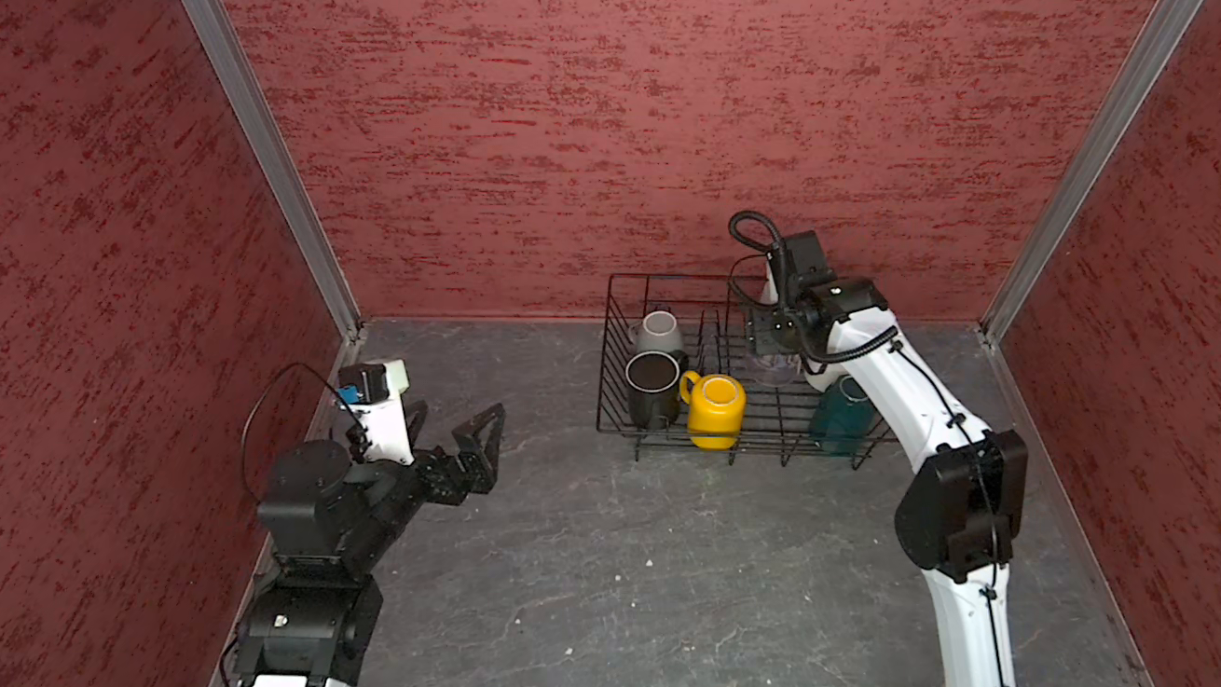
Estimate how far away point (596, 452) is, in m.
1.064
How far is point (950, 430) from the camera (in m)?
0.603
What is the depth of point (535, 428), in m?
1.092
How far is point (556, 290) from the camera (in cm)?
122.7
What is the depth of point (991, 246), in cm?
115.2
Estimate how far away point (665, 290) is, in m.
1.221
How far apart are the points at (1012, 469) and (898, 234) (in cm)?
63.5
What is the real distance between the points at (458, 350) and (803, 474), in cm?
63.1
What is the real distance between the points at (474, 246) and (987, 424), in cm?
84.8
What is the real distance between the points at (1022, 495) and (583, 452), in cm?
62.8
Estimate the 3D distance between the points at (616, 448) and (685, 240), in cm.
36.7
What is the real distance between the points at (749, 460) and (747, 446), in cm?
2.1
